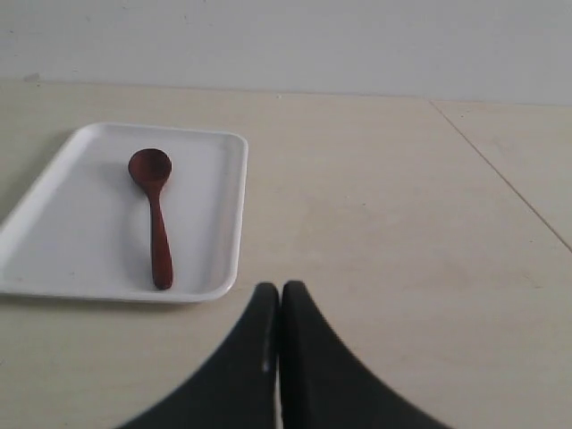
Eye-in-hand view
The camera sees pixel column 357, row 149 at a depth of fifty-five centimetres.
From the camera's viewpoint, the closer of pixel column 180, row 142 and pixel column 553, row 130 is pixel column 180, row 142.
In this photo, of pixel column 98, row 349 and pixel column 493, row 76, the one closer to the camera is pixel column 98, row 349.
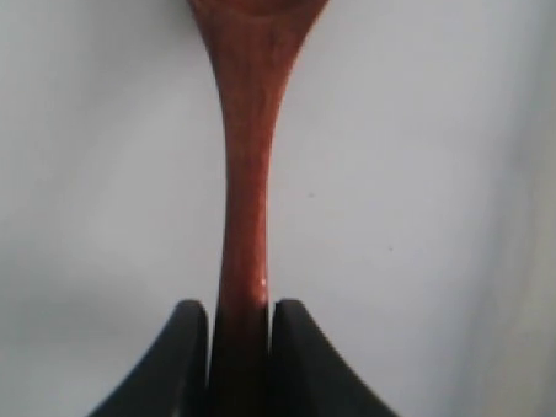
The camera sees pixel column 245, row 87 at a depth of eleven centimetres.
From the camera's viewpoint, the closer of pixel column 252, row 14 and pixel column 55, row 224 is pixel column 252, row 14.
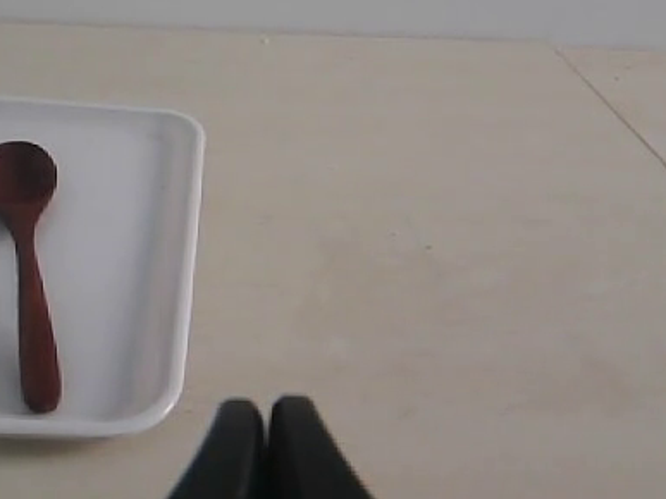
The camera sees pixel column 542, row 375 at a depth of thirty-nine centimetres.
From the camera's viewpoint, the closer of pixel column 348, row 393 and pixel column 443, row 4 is pixel column 348, row 393.
